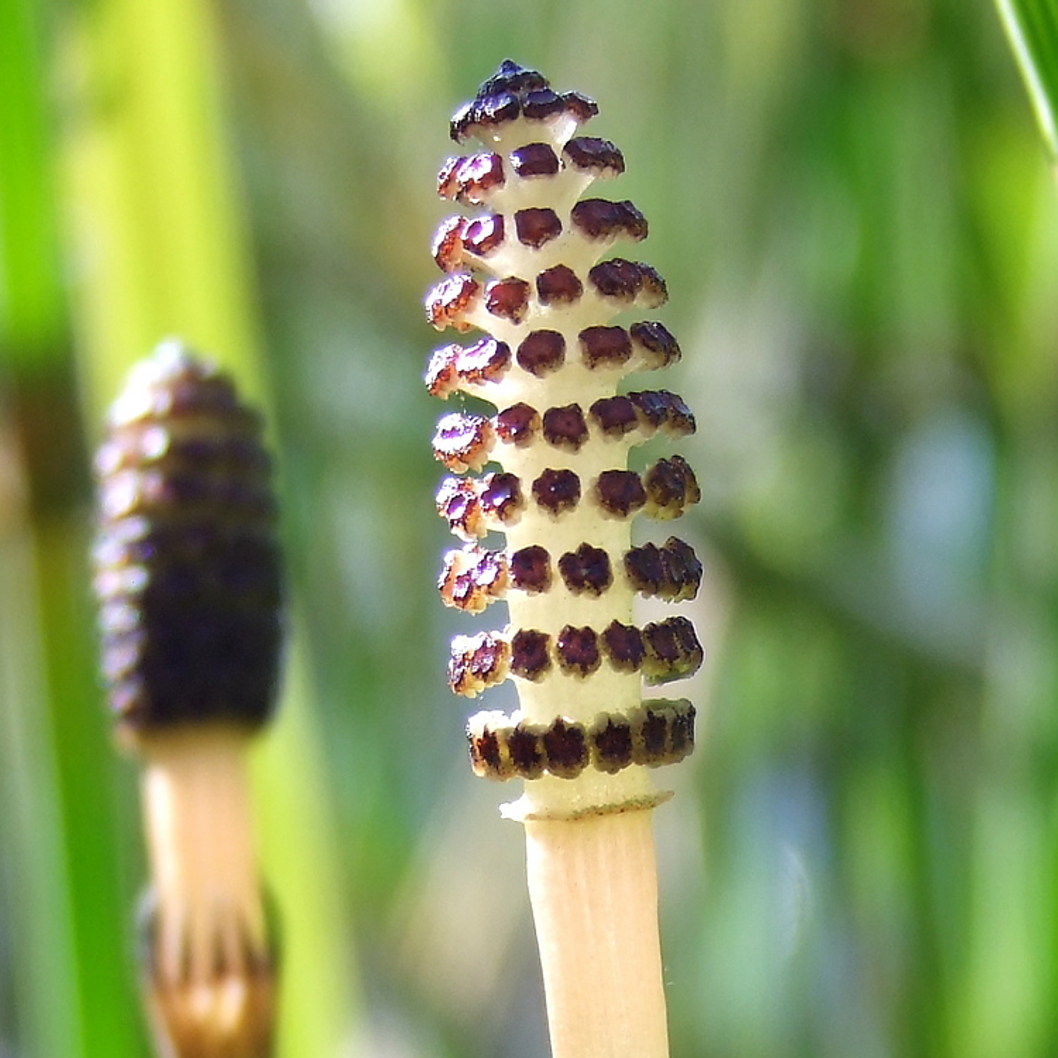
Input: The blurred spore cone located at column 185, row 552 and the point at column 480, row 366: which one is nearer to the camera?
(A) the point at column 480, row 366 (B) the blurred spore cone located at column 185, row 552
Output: (A)
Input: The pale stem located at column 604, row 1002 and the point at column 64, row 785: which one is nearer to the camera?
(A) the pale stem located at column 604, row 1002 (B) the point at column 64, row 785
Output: (A)
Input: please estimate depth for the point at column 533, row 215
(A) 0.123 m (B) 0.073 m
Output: (A)
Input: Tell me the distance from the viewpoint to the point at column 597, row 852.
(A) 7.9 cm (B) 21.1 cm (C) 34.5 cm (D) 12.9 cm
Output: (D)
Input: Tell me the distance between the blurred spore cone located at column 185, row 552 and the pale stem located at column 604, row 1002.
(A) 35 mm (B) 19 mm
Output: (A)
